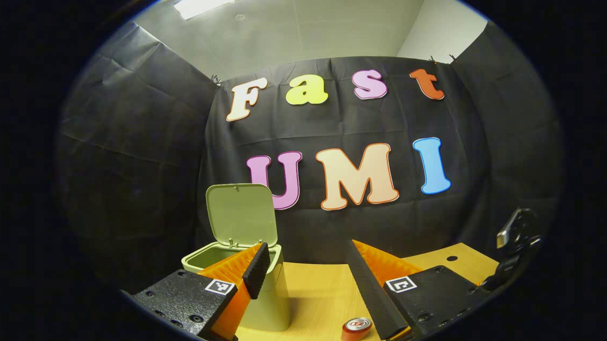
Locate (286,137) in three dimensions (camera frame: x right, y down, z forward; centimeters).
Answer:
(-8.0, -17.8, 79.8)

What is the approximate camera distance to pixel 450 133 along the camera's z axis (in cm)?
59.4

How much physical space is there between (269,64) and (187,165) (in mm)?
2016

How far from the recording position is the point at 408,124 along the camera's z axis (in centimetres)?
66.8

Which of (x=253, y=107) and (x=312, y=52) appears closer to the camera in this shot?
(x=253, y=107)

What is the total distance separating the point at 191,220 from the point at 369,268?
98.0cm

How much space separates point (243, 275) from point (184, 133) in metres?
0.94

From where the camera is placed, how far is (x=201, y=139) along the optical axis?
883 mm

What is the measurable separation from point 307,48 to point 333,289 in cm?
259.7

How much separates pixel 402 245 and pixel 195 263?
79.9cm

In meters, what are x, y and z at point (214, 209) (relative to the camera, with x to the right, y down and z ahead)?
(-0.243, 0.122, 0.409)

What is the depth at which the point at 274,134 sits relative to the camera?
32.11 inches

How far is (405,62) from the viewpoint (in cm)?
68.6

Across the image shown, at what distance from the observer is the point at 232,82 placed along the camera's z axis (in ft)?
3.14

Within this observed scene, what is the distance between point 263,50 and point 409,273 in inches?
97.43

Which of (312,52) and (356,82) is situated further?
(312,52)

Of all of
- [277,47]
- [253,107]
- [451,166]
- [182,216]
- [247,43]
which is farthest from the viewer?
[277,47]

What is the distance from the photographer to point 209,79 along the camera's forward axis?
0.88 metres

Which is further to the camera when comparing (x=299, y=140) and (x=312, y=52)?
(x=312, y=52)

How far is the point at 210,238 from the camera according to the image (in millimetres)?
838

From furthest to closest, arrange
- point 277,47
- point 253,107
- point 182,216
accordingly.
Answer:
point 277,47 > point 253,107 > point 182,216

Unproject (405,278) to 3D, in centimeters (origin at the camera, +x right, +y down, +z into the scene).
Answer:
(5.5, 6.8, 6.3)

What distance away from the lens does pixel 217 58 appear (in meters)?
1.60
